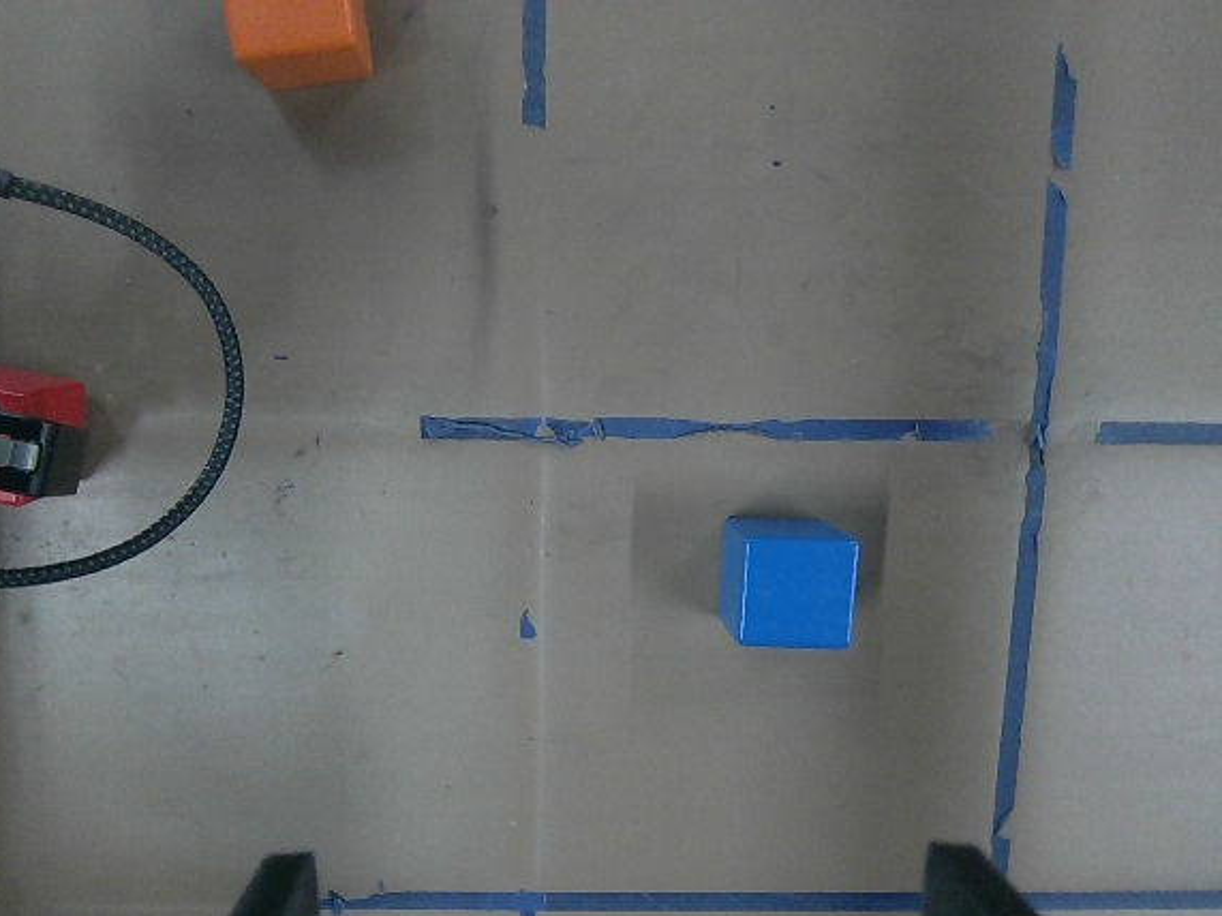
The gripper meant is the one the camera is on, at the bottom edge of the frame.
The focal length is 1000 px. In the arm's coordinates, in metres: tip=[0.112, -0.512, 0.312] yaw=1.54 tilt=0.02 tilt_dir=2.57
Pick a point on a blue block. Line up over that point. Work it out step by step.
Blue block: pixel (786, 568)
Going straight down, the gripper lands at: (563, 571)
Error right in the image: about 0.093 m
Error up in the image: about 0.008 m
Image right, in the arm's axes = (cos(yaw), sin(yaw)) = (cos(1.54), sin(1.54)) = (0.031, 1.000)
Image up, in the arm's axes = (-sin(yaw), cos(yaw)) = (-1.000, 0.031)
Move = error right * image right + error up * image up = 0.093 * (0.031, 1.000) + 0.008 * (-1.000, 0.031) = (-0.005, 0.093) m
Target = tip + move = (0.112, -0.512) + (-0.005, 0.093) = (0.107, -0.419) m
Distance to move = sqrt((-0.005)^2 + 0.093^2) = 0.093 m
Lined up to begin with (within 0.02 m)? 0.093 >= 0.02, so no
